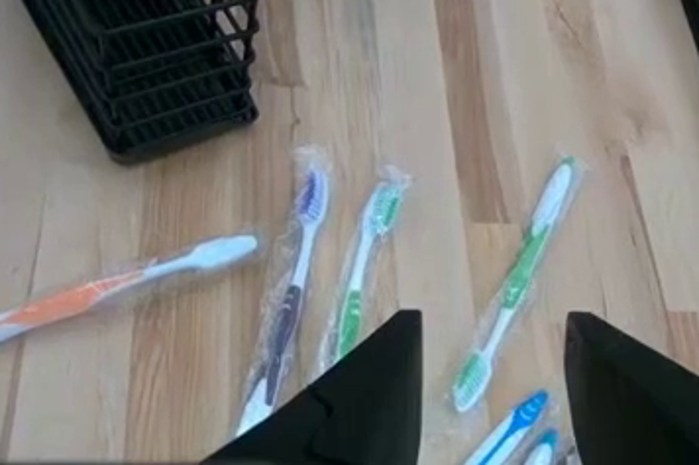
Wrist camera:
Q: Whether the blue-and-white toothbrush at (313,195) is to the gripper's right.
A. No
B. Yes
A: A.
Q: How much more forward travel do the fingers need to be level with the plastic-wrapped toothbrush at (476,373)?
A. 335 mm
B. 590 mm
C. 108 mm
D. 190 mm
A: D.
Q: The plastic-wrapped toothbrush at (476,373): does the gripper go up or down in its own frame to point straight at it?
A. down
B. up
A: A.
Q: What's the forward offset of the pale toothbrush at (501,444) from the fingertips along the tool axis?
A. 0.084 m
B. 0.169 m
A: B.
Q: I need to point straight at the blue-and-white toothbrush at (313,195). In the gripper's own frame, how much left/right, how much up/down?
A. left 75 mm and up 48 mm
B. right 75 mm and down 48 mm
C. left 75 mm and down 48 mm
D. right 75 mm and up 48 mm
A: C.
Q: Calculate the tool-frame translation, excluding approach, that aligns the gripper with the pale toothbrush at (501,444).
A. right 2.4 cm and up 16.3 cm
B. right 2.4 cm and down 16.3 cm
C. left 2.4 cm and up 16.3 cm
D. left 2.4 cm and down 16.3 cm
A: B.
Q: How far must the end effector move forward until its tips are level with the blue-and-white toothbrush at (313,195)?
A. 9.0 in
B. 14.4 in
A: A.
